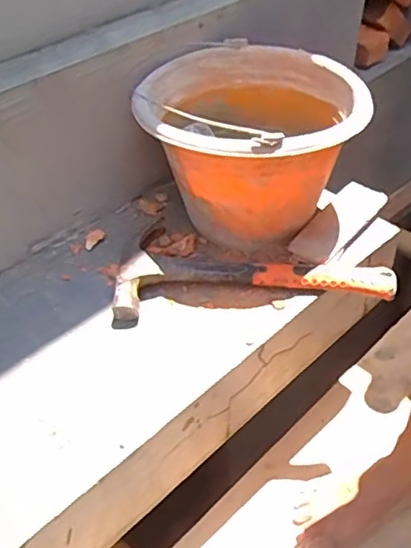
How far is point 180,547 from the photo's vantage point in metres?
0.71

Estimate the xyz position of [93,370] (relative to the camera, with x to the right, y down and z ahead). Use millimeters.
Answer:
(-114, 99, 599)

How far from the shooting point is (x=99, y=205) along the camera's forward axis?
0.75 m

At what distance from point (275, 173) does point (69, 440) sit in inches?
13.27

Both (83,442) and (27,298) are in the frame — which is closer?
(83,442)

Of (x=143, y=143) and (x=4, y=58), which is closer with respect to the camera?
(x=4, y=58)

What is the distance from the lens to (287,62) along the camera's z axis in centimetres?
75.1

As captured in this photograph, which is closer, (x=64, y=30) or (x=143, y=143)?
(x=64, y=30)

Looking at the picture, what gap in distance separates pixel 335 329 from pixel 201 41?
0.39 m

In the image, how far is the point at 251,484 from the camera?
2.558ft

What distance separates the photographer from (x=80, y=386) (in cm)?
58.6

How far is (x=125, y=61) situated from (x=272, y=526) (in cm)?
58.9

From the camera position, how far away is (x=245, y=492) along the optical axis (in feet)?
2.52

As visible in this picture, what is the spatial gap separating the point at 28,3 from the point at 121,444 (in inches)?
17.34

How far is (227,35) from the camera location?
2.479 feet

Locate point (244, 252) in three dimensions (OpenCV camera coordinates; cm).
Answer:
(4.8, -2.6, 71.4)

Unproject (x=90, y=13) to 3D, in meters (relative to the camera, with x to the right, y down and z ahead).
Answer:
(-0.125, -0.284, 0.672)

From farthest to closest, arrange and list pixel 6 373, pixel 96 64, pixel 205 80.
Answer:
pixel 205 80
pixel 96 64
pixel 6 373

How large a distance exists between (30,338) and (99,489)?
188 millimetres

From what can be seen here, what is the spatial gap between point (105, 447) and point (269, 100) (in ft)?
1.52

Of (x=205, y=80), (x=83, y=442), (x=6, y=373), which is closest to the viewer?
(x=83, y=442)

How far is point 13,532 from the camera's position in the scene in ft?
1.57

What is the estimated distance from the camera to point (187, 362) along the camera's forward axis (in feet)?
1.97
